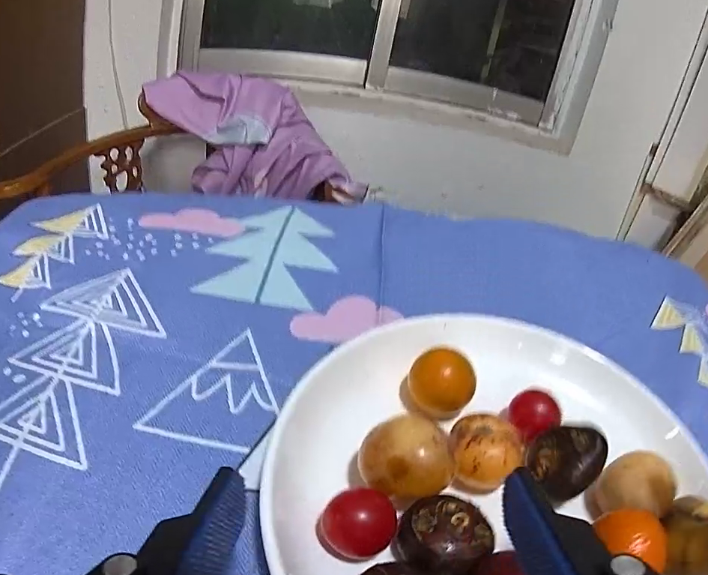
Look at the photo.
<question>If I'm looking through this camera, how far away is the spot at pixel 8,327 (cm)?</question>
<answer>26.1</answer>
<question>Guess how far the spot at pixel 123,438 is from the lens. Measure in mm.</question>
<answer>213</answer>
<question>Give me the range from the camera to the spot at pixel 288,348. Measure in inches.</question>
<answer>11.3</answer>
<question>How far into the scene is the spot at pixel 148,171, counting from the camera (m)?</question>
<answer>1.164</answer>
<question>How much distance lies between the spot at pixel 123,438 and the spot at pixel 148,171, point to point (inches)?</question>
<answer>44.3</answer>
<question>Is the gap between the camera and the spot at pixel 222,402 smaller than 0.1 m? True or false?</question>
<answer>False</answer>
